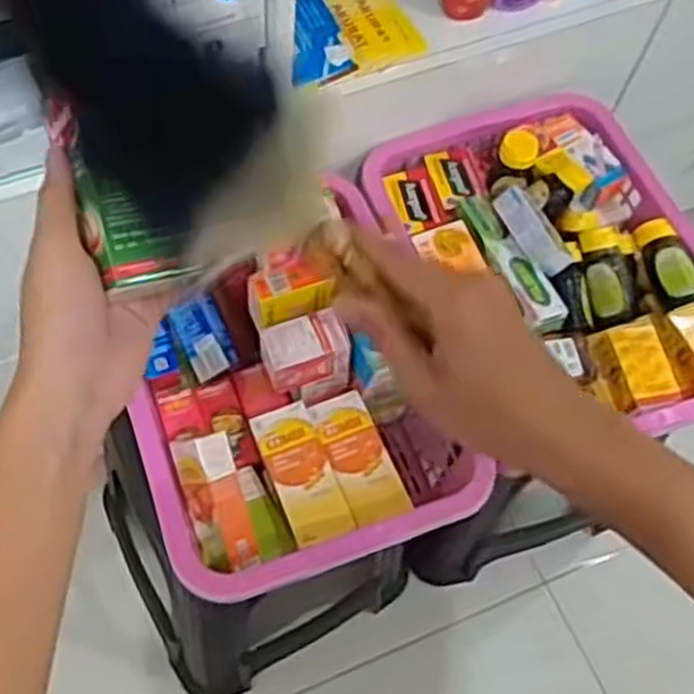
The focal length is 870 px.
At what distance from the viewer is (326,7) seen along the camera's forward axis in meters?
0.915

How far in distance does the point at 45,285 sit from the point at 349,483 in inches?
22.36

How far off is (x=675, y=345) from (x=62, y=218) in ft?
2.356

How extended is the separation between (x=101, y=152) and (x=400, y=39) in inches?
25.56

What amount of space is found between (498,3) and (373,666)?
0.921 meters

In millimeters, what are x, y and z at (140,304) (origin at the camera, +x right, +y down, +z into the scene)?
(-100, -21, 409)

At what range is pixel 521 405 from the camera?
393 millimetres

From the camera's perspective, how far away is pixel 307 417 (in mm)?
918

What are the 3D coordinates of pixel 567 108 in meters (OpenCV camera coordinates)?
(0.258, -0.287, 1.036)

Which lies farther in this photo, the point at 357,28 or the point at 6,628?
the point at 357,28

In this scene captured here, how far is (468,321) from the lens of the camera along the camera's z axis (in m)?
0.390

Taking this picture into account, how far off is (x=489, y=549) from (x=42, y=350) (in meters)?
1.074

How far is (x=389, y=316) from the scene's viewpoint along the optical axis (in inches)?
15.81

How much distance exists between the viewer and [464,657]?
133.9 cm

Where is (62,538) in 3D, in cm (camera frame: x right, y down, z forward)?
(-11.7, 7.7, 35.5)

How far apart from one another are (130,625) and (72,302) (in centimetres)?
102.2

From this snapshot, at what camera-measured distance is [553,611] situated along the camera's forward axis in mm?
1335

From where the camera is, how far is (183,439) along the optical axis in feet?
2.973

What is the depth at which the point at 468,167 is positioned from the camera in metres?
1.024
